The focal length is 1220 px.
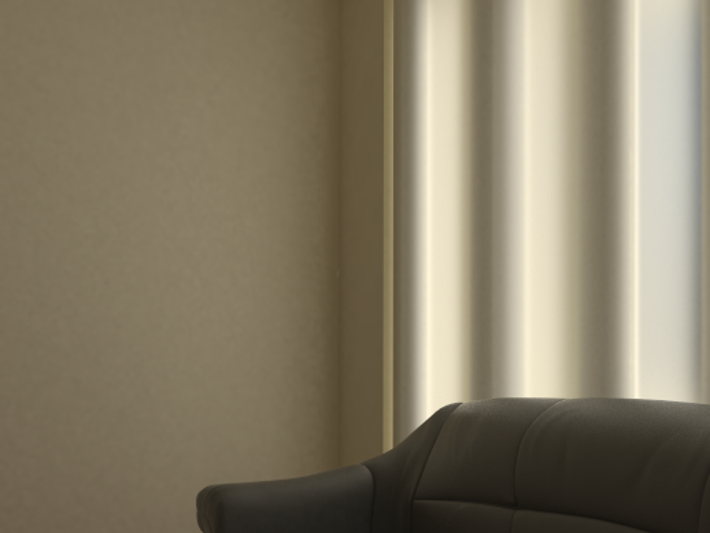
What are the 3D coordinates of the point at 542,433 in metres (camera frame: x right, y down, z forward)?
(0.51, 0.46, 3.28)

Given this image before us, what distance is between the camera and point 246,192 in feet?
16.0

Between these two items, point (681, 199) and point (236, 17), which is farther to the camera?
point (236, 17)

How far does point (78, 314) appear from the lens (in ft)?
14.8

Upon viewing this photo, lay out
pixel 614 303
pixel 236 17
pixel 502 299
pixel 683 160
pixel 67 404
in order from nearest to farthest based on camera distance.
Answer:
pixel 683 160, pixel 614 303, pixel 502 299, pixel 67 404, pixel 236 17

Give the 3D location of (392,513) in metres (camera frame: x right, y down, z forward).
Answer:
(0.12, 0.77, 3.77)

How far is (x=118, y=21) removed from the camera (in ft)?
15.2

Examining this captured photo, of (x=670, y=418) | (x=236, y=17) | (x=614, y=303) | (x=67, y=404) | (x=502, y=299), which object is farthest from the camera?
(x=236, y=17)

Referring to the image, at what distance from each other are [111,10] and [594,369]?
2.27 meters

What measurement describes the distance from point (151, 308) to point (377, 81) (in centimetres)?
125

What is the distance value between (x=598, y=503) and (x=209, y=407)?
210cm

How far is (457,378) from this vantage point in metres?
4.28

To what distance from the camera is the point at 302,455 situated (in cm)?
494

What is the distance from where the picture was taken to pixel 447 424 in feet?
12.4

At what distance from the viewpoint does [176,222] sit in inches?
185

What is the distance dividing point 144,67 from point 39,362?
1166 mm

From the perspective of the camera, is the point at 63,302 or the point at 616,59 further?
the point at 63,302

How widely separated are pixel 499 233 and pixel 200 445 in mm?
1490

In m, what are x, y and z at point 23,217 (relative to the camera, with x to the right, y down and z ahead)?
(-1.17, -0.17, 4.42)

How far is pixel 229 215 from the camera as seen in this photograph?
4823 millimetres

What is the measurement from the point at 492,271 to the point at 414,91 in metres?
0.85

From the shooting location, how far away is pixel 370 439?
15.8ft

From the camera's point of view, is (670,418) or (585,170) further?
(585,170)
